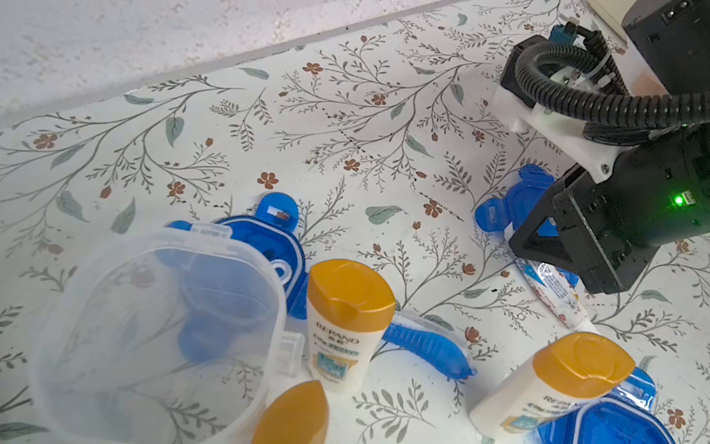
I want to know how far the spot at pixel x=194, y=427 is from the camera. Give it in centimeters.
Roughly 25.1 cm from the viewpoint.

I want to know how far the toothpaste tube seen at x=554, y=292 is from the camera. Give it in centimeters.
Roughly 32.5 cm from the viewpoint.

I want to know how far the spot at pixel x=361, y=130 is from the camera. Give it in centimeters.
Roughly 40.4 cm from the viewpoint.

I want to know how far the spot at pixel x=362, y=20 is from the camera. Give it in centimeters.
Roughly 52.4 cm from the viewpoint.

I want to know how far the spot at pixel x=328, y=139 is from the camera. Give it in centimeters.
Roughly 39.4 cm from the viewpoint.

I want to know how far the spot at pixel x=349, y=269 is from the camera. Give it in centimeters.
Roughly 19.7 cm from the viewpoint.

